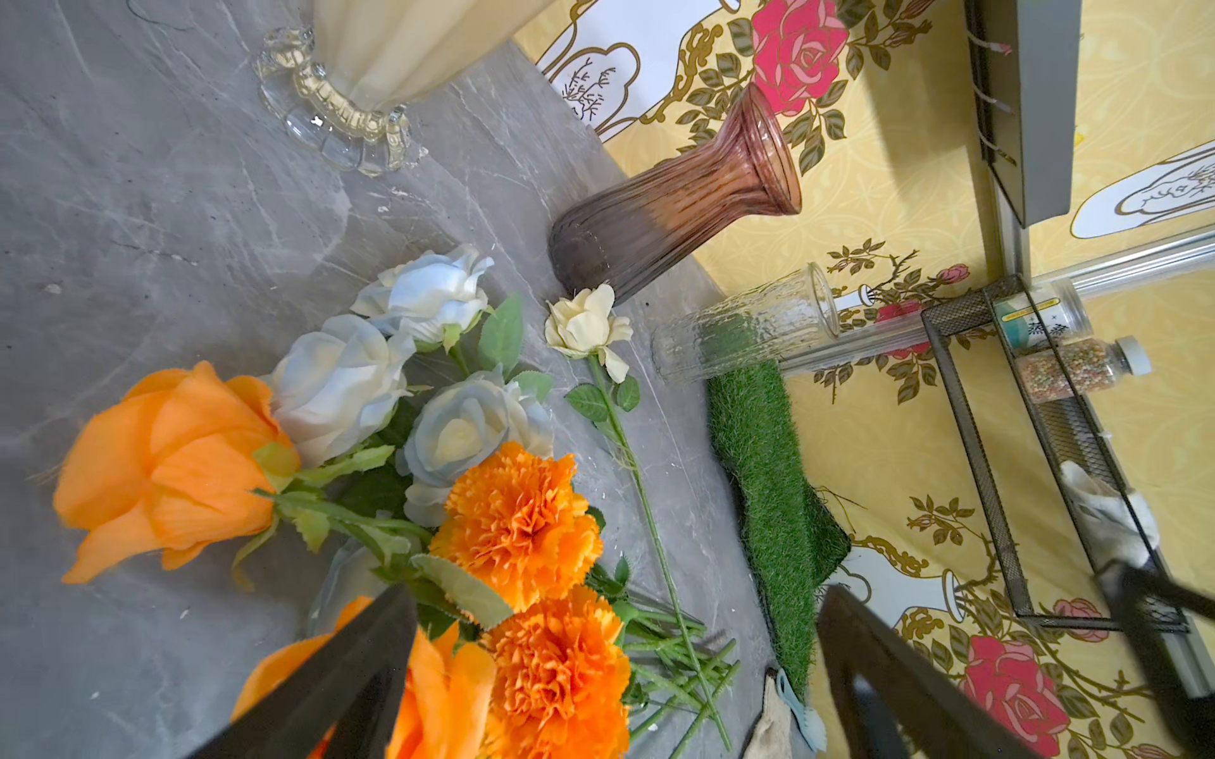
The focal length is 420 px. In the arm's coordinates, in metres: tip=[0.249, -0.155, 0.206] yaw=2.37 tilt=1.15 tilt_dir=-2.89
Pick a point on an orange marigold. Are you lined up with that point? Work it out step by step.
Orange marigold: pixel (521, 533)
Going straight down, the gripper lands at: (340, 591)
Offset right in the picture ≈ 0.041 m
Offset up in the picture ≈ 0.022 m
Picture right, in the arm's axes = (cos(yaw), sin(yaw)) = (cos(2.37), sin(2.37)) = (-0.717, 0.697)
Picture up, in the arm's axes = (-sin(yaw), cos(yaw)) = (-0.697, -0.717)
Move = offset right × picture right + offset up × picture up = 0.041 × (-0.717, 0.697) + 0.022 × (-0.697, -0.717) = (-0.045, 0.013) m
Target = tip + move = (0.249, -0.155) + (-0.045, 0.013) = (0.204, -0.142) m
Length of the move = √((-0.045)² + 0.013²) = 0.047 m
Lined up (within 0.02 m)? 0.047 ≥ 0.02, so no
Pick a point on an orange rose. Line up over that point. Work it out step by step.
Orange rose: pixel (162, 472)
Going straight down, the gripper lands at: (340, 591)
Offset right in the picture ≈ -0.072 m
Offset up in the picture ≈ 0.036 m
Picture right, in the arm's axes = (cos(yaw), sin(yaw)) = (cos(2.37), sin(2.37)) = (-0.717, 0.697)
Picture up, in the arm's axes = (-sin(yaw), cos(yaw)) = (-0.697, -0.717)
Move = offset right × picture right + offset up × picture up = -0.072 × (-0.717, 0.697) + 0.036 × (-0.697, -0.717) = (0.027, -0.076) m
Target = tip + move = (0.249, -0.155) + (0.027, -0.076) = (0.276, -0.231) m
Length of the move = √(0.027² + (-0.076)²) = 0.081 m
Lined up to begin with (within 0.02 m)? 0.081 ≥ 0.02, so no
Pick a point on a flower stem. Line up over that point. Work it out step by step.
Flower stem: pixel (601, 381)
Going straight down, the gripper lands at: (340, 591)
Offset right in the picture ≈ 0.205 m
Offset up in the picture ≈ 0.170 m
Picture right, in the arm's axes = (cos(yaw), sin(yaw)) = (cos(2.37), sin(2.37)) = (-0.717, 0.697)
Picture up, in the arm's axes = (-sin(yaw), cos(yaw)) = (-0.697, -0.717)
Move = offset right × picture right + offset up × picture up = 0.205 × (-0.717, 0.697) + 0.170 × (-0.697, -0.717) = (-0.265, 0.021) m
Target = tip + move = (0.249, -0.155) + (-0.265, 0.021) = (-0.016, -0.134) m
Length of the move = √((-0.265)² + 0.021²) = 0.266 m
Lined up to begin with (within 0.02 m)? 0.266 ≥ 0.02, so no
